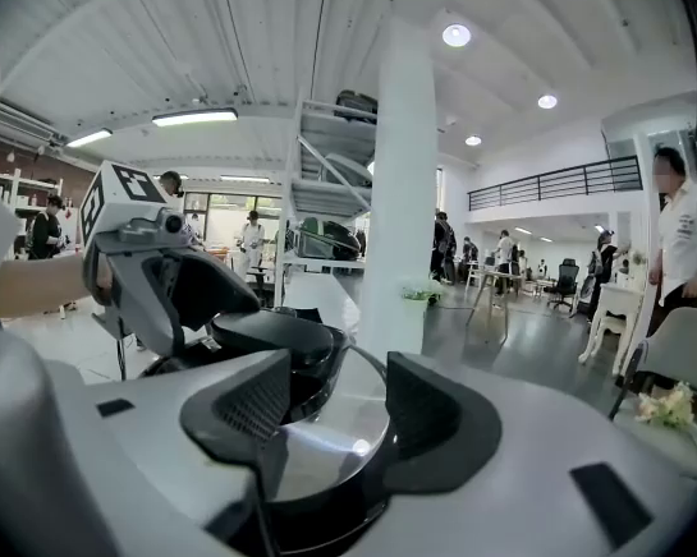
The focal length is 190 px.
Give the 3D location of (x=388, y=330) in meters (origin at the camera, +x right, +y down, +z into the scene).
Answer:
(0.180, 0.236, 0.864)

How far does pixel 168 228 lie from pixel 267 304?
275.3cm

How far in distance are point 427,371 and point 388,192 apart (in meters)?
0.825

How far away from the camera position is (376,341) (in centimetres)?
87.4

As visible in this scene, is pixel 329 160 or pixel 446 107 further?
pixel 446 107

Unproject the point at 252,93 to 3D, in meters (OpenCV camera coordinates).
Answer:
(-1.156, -2.223, 1.572)

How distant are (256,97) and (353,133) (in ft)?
6.132

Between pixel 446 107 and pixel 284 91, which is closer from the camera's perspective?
pixel 284 91

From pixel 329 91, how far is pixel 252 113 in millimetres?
1066

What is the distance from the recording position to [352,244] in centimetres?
113.0

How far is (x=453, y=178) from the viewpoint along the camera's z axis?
5622 mm

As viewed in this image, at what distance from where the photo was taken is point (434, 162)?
0.760m

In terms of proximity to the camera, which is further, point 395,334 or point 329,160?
point 329,160

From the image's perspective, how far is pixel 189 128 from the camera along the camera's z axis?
2077 mm

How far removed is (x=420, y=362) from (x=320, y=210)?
175.3cm

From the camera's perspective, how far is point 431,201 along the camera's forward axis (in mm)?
790

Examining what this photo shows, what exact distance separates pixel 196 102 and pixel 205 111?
6.24 inches

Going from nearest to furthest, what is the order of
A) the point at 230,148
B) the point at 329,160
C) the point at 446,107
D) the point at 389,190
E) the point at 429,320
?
the point at 389,190 → the point at 329,160 → the point at 429,320 → the point at 230,148 → the point at 446,107

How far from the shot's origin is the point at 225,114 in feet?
4.924

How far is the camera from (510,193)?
4.560 meters

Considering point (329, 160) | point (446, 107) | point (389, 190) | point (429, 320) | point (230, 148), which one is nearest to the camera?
point (389, 190)

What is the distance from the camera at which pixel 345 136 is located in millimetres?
1074

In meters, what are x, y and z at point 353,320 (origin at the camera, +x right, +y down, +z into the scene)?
(0.037, 0.293, 1.351)
